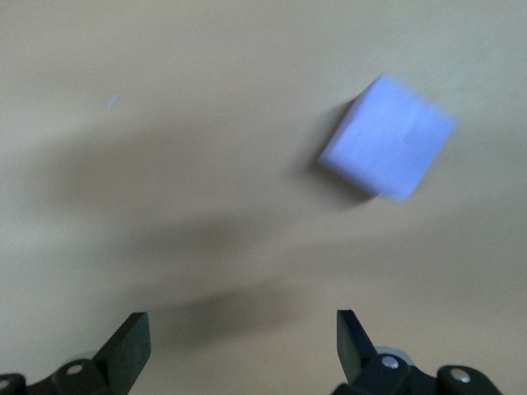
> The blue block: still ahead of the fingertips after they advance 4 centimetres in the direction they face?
Yes.
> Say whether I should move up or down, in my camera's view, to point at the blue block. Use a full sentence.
In my own camera frame, to point at the blue block I have to go up.
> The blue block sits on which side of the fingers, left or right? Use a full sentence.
To grasp the blue block, the jaws have to slide right.
